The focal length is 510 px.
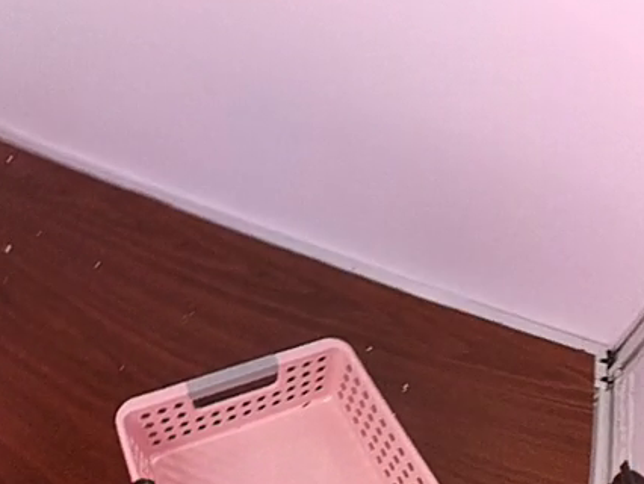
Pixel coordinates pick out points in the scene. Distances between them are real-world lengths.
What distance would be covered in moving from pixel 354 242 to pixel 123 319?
0.291m

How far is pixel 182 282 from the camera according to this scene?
58.9cm

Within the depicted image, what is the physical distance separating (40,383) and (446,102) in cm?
50.3

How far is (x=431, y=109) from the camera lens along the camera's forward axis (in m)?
0.492

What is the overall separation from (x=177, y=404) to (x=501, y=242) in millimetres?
378

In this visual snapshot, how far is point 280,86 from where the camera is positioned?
1.784 feet

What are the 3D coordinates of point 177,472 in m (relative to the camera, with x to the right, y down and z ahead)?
(-0.134, 0.205, 0.419)

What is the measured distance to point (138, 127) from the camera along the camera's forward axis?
663mm

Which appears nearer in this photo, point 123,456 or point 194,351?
point 123,456

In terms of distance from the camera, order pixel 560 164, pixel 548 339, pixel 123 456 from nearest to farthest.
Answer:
pixel 123 456 → pixel 560 164 → pixel 548 339

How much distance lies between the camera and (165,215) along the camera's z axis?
670 millimetres

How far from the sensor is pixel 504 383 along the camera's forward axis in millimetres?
526

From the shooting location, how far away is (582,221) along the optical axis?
49.4 cm

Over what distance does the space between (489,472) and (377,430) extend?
134 millimetres

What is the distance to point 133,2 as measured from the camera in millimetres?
547

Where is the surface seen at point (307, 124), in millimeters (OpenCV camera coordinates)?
(-17, -129, 559)

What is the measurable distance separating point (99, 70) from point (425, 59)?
44.1 cm

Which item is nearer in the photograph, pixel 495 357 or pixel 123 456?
pixel 123 456

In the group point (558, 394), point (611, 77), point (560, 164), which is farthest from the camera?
point (558, 394)

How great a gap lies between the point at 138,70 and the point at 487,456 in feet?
1.983

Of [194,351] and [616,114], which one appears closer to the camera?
[616,114]

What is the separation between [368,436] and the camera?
1.434 ft

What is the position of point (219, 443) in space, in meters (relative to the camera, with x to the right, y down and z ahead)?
(-0.098, 0.186, 0.447)
